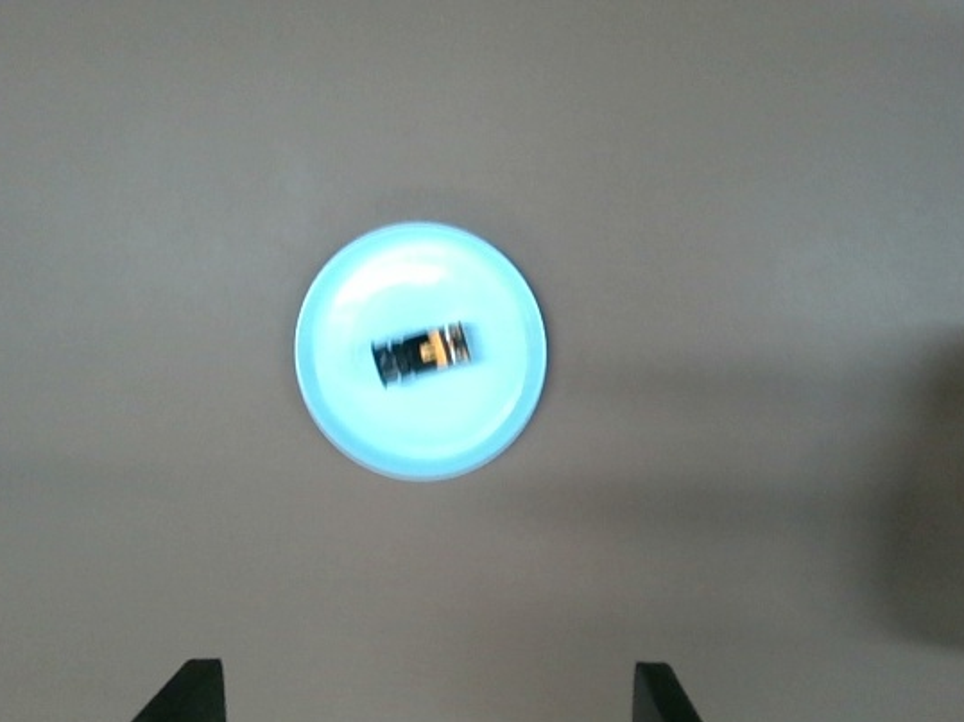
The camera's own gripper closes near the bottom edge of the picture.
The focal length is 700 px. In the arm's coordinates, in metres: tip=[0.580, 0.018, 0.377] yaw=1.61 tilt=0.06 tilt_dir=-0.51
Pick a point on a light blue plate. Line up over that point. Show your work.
Light blue plate: pixel (409, 278)
Where the gripper would land: (476, 450)
Gap right in the picture ≈ -0.046 m
Gap up in the picture ≈ 0.130 m
Picture right, in the arm's axes = (cos(yaw), sin(yaw)) = (cos(1.61), sin(1.61)) = (-0.039, 0.999)
Picture up, in the arm's axes = (-sin(yaw), cos(yaw)) = (-0.999, -0.039)
Move = gap right × picture right + gap up × picture up = -0.046 × (-0.039, 0.999) + 0.130 × (-0.999, -0.039) = (-0.128, -0.051) m
Target = tip + move = (0.580, 0.018) + (-0.128, -0.051) = (0.452, -0.033) m
Distance to move = √((-0.128)² + (-0.051)²) = 0.138 m
Lined up already (within 0.02 m)? 0.138 ≥ 0.02, so no
